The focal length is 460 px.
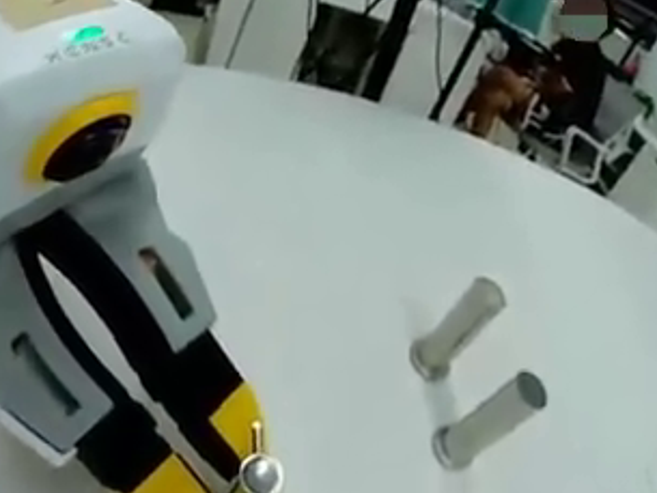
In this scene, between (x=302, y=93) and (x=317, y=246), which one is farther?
(x=302, y=93)

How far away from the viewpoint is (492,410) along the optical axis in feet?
0.615

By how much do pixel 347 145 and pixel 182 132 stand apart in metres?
0.151

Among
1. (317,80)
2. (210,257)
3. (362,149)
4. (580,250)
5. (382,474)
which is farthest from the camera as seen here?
(317,80)

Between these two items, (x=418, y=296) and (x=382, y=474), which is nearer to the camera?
(x=382, y=474)

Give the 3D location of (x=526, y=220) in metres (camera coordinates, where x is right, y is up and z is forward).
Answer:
(0.214, 0.036, 0.460)

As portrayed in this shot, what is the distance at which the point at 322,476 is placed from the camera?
0.182 m

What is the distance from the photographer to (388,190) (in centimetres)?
38.4

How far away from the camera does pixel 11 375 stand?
0.094 m

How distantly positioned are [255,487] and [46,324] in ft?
0.244

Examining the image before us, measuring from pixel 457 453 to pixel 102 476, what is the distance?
16.9cm

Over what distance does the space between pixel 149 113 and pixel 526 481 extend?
0.841 ft

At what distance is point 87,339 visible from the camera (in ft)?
0.620

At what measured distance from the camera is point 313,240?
11.75 inches

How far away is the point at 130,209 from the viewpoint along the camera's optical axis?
135mm

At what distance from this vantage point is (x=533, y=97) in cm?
199.5

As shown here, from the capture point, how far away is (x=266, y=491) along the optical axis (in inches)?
4.37

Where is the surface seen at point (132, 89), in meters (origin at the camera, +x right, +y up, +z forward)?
(-0.037, 0.033, 0.081)

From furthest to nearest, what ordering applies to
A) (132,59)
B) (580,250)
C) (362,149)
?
(580,250), (362,149), (132,59)

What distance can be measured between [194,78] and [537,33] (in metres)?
1.522

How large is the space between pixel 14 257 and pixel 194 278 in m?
0.060

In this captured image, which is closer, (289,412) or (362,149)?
(289,412)

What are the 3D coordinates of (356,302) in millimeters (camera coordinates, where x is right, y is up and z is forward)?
(17, -33, 270)
